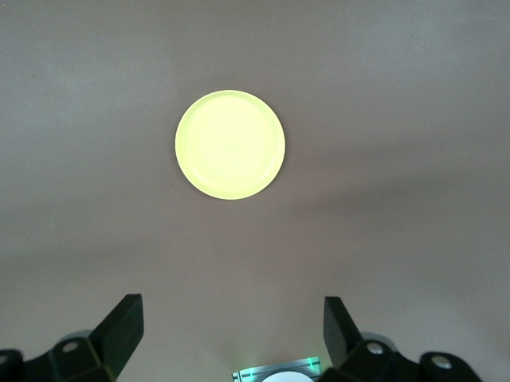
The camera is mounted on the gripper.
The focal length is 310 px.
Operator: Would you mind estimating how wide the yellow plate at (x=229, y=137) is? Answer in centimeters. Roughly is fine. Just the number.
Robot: 19
